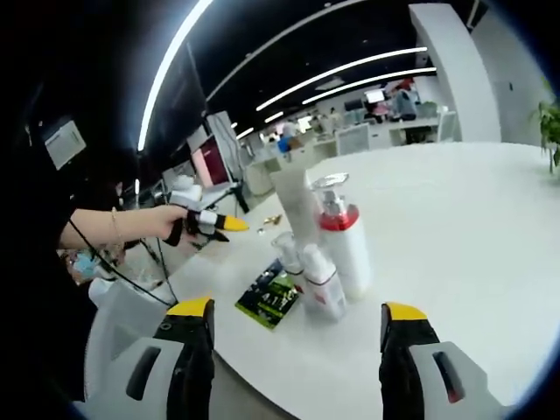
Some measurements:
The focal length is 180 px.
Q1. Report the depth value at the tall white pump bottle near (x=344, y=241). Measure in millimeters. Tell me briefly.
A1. The camera is 185 millimetres from the tall white pump bottle near (x=344, y=241).

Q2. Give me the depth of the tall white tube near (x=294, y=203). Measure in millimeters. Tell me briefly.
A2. About 214 millimetres.

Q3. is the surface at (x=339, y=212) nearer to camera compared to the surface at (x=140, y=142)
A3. yep

